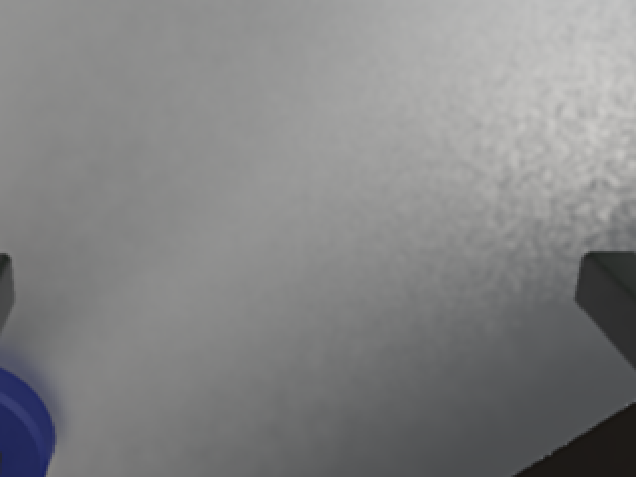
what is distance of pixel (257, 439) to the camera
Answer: 43.5 centimeters
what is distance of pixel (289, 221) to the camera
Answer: 38.3 centimeters
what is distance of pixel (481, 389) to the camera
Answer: 43.0 centimeters
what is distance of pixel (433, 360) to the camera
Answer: 42.1 centimeters
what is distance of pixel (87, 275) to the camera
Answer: 38.8 centimeters
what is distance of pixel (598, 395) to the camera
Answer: 43.5 centimeters
